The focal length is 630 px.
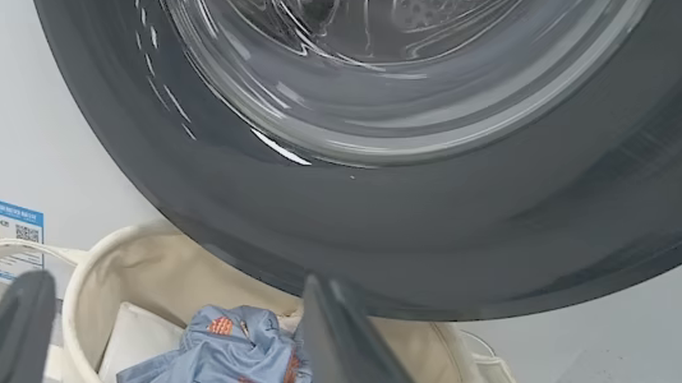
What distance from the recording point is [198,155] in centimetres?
49.5

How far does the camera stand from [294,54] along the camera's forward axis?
1.680ft

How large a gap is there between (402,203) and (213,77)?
0.577 ft

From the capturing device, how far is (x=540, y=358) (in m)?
0.65

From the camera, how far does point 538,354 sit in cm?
64.3

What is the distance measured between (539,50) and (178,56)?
0.26 meters

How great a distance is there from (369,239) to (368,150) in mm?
70

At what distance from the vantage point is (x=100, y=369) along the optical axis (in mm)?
495

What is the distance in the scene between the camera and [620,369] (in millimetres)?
862

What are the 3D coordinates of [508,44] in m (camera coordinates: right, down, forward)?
(0.116, -0.104, 0.487)

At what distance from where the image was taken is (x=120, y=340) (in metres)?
0.53

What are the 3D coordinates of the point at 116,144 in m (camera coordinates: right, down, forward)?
(-0.180, -0.038, 0.490)

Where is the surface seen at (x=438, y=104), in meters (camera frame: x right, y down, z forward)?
(0.071, -0.065, 0.505)

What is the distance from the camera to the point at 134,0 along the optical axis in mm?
451

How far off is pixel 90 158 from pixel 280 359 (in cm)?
26.0

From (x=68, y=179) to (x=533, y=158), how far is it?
0.40 meters

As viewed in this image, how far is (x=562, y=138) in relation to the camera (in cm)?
46.0

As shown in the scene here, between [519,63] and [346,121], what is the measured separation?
127 millimetres
